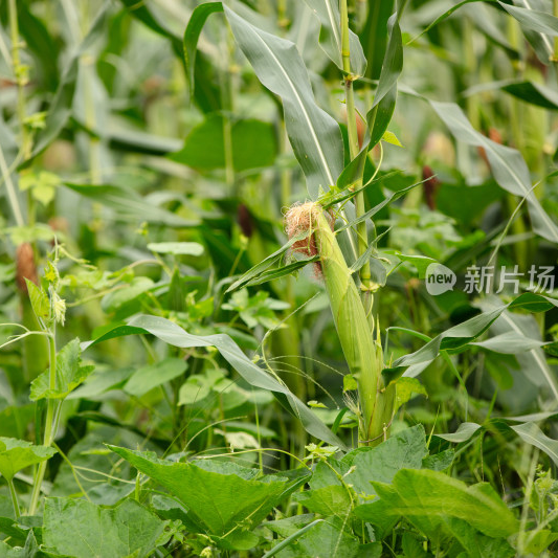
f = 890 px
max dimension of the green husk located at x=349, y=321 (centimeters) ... 27
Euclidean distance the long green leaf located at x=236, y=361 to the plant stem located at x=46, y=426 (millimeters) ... 237
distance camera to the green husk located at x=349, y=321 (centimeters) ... 97
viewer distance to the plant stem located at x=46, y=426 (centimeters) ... 102
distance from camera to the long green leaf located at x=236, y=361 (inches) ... 38
